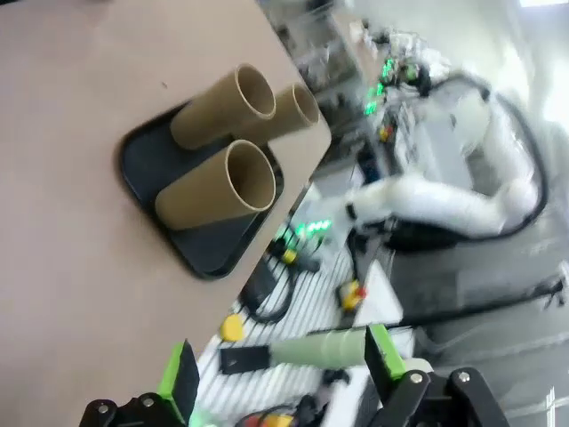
**Question:** Can you see whether point (241, 165) or point (326, 214) is farther from the camera?
**Answer:** Point (326, 214)

**Question:** Which is more close to camera, the cups located at (218, 186) or point (293, 261)?
**Answer:** The cups located at (218, 186)

**Question:** Depth of point (100, 105) from the viewer?
**Answer:** Approx. 0.376 metres

**Question:** what is distance of point (81, 334) to the camera
**Answer:** Approx. 0.299 metres

**Question:** In terms of depth, which comes first from the camera: point (188, 220) or point (337, 107)?
**Answer:** Point (188, 220)

**Question:** Q: distance between the cups located at (218, 186) and point (337, 107)?
**Answer:** Approx. 2.097 metres

**Question:** Next, the distance between point (100, 105) and point (188, 220).
**Answer:** Approx. 0.206 metres

